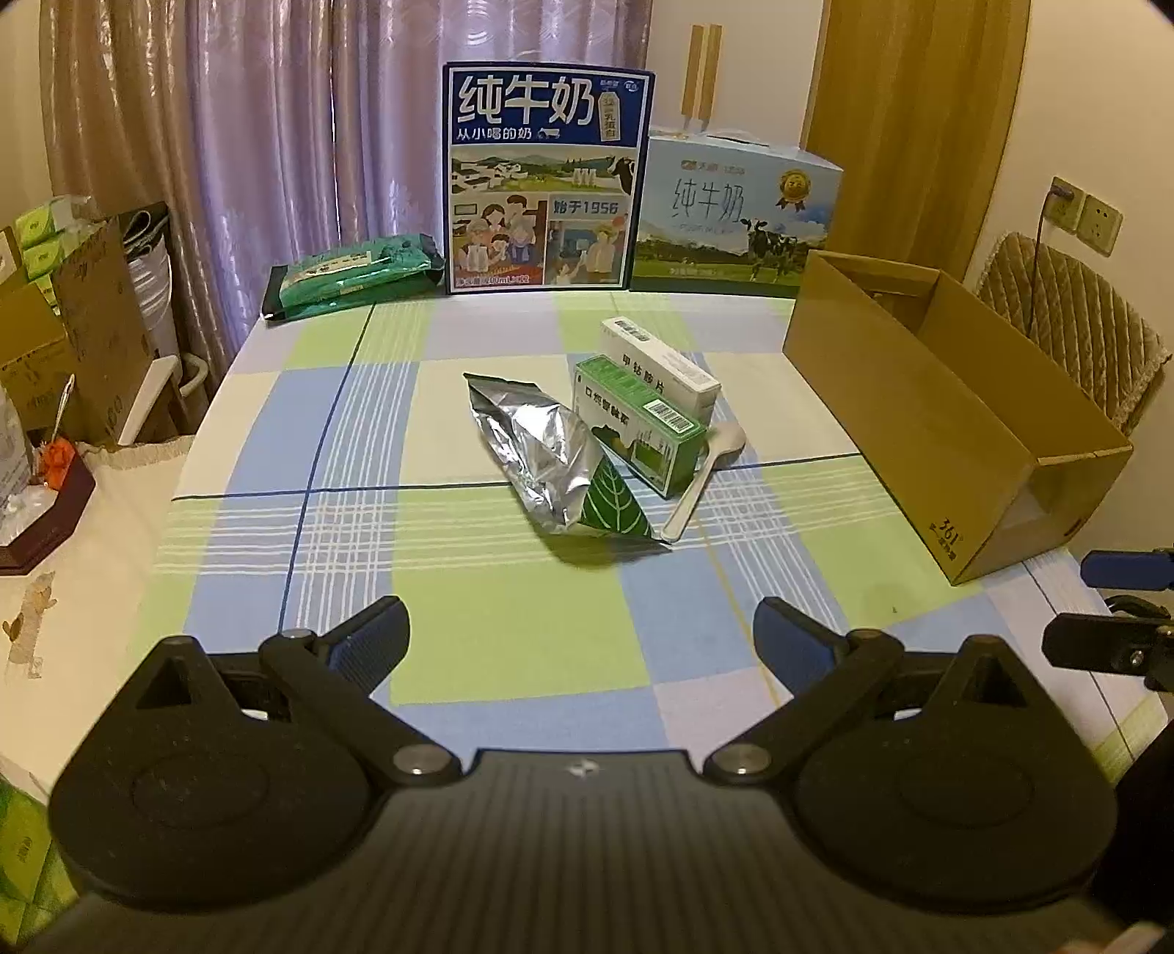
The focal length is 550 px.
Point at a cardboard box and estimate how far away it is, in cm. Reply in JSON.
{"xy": [984, 442], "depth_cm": 31.2}
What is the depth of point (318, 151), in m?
1.15
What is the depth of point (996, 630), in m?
0.32
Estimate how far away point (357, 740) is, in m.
0.06
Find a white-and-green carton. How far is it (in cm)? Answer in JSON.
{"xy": [662, 442], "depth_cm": 38.2}
